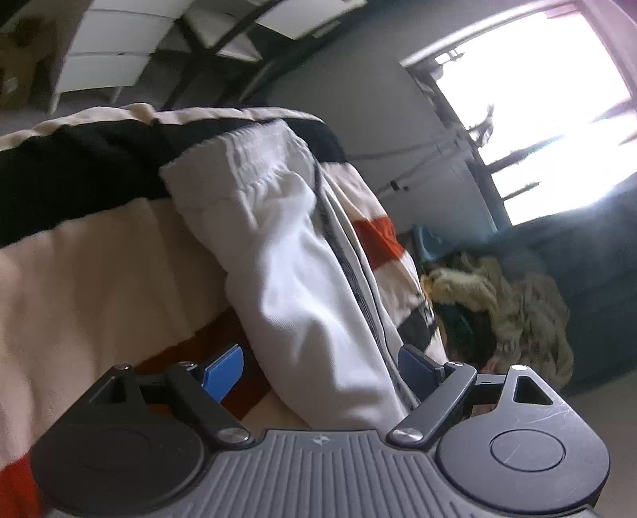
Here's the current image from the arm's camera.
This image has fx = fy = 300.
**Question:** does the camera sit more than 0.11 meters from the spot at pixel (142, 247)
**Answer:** yes

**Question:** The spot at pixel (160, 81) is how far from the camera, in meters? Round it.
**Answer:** 1.03 meters from the camera.

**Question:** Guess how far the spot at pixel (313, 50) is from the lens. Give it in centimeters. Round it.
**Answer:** 132 centimeters, roughly.

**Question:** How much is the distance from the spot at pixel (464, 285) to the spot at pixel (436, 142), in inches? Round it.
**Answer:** About 29 inches apart.

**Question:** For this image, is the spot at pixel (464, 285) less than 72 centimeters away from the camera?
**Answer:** no

